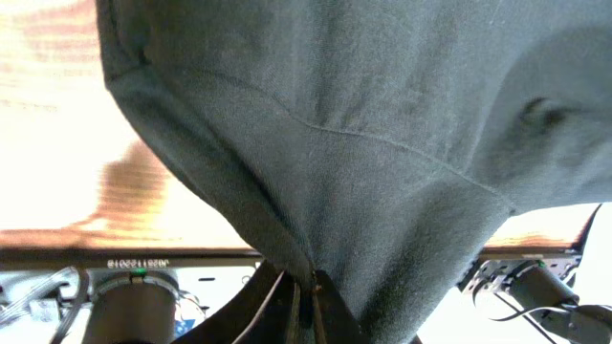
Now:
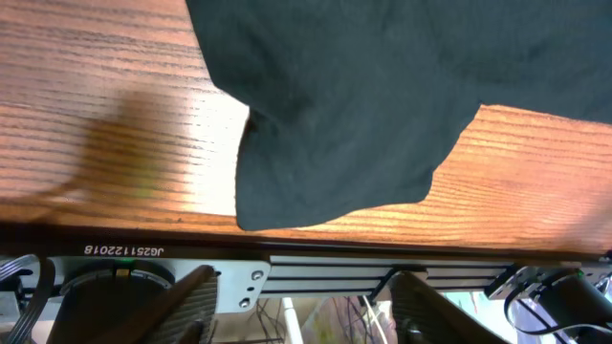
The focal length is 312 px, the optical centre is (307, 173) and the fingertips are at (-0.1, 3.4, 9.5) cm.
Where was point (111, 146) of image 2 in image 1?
[125, 182]
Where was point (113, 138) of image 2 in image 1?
[125, 176]
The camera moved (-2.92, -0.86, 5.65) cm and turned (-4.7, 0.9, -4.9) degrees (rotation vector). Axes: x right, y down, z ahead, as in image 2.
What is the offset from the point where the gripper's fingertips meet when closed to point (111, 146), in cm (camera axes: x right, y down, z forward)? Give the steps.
In image 1: (125, 182)
Lens distortion: small
Corrected for the turn = (125, 182) rotated by (4.7, -0.9, 4.9) degrees = (119, 140)
Parallax in x = 119 − 111 = 8 px, too small to triangulate
Depth by eye ≈ 17.7 cm
Right of the camera ≈ -11.3 cm
Down from the camera ≈ -1.5 cm
From the fingertips = (right, down, depth) − fingertips = (-11.3, -1.5, 17.7) − (-0.1, 3.4, 9.5) = (-11.2, -4.9, 8.2) cm
Between the fingers? no
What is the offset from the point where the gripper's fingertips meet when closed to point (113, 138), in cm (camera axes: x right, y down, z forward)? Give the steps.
In image 1: (125, 176)
Lens distortion: small
Corrected for the turn = (125, 176) rotated by (4.7, -0.9, 4.9) degrees = (119, 134)
Parallax in x = 119 − 113 = 6 px, too small to triangulate
Depth by eye ≈ 17.4 cm
Right of the camera ≈ -11.0 cm
Down from the camera ≈ -2.0 cm
From the fingertips = (right, down, depth) − fingertips = (-11.0, -2.0, 17.4) − (-0.1, 3.4, 9.5) = (-10.9, -5.4, 7.9) cm
Between the fingers? no
